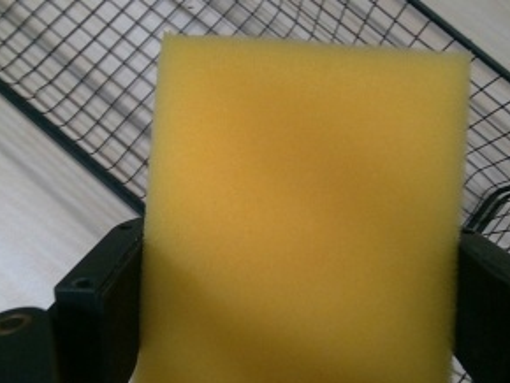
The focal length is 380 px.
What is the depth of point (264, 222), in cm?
7.9
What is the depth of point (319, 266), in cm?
7.9
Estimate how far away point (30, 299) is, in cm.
21.7
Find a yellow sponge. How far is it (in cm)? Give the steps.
Position in the image: (305, 229)
Edges: (145, 226), (456, 247)
Span in pixels = √((456 - 145)² + (247 - 226)²) = 312 px
True span ≈ 6.6 cm
Distance = focal length · true span / span in pixels = 380 · 6.6 / 312 = 8.0 cm
